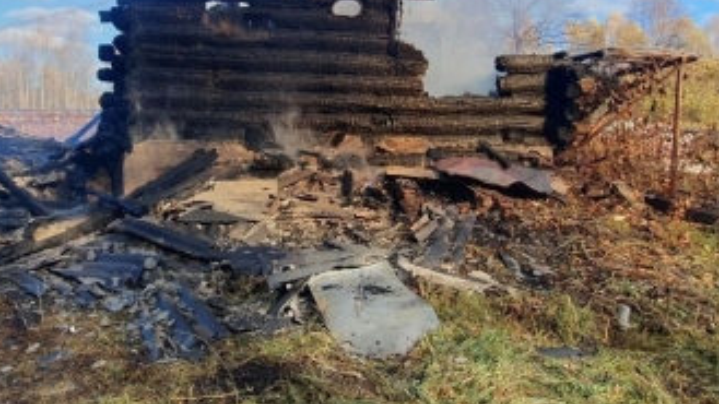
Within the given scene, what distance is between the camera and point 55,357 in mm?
4356

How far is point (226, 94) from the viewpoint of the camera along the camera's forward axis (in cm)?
969

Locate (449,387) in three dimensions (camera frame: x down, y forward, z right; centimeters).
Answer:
(110, 403, 51)

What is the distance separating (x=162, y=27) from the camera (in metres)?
9.41

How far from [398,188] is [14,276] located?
4671 millimetres

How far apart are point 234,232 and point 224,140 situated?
126 inches

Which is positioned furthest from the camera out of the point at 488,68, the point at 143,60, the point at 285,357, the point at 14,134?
the point at 488,68

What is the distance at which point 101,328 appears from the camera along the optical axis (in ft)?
15.8

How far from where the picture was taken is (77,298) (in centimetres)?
528

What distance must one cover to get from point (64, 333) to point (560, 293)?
415 centimetres

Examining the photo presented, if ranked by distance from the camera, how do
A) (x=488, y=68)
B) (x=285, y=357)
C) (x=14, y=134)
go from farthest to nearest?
(x=488, y=68) > (x=14, y=134) > (x=285, y=357)

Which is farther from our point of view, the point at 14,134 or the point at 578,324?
the point at 14,134

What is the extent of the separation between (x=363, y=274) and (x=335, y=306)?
66 centimetres

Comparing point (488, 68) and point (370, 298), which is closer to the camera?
point (370, 298)

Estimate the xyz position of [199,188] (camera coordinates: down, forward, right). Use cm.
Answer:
(-18, 809, -209)

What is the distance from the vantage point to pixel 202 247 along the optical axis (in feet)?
20.8

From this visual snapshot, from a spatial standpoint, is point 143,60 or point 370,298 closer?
point 370,298

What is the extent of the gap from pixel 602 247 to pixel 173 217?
4.72 meters

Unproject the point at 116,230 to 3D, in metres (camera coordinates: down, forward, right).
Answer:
(0.31, 6.82, -2.70)

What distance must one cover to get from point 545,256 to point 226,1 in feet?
19.8

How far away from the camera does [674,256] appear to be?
24.3 feet

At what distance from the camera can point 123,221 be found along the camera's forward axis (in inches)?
272

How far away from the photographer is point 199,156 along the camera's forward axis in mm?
9279
